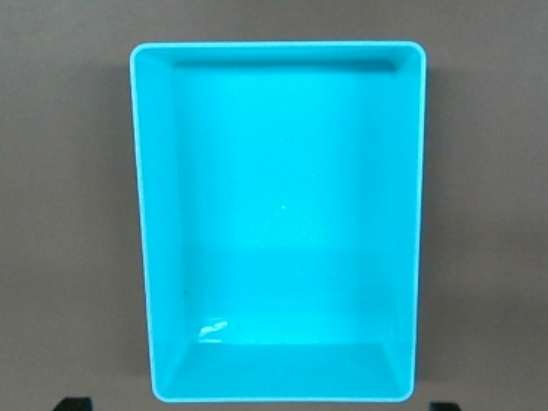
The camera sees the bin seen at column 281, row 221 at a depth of 57.0 centimetres.
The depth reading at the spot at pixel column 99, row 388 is 62.5 centimetres.
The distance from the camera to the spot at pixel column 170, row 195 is 54.4 centimetres.
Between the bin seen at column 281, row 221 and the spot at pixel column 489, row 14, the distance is 27.8 centimetres.
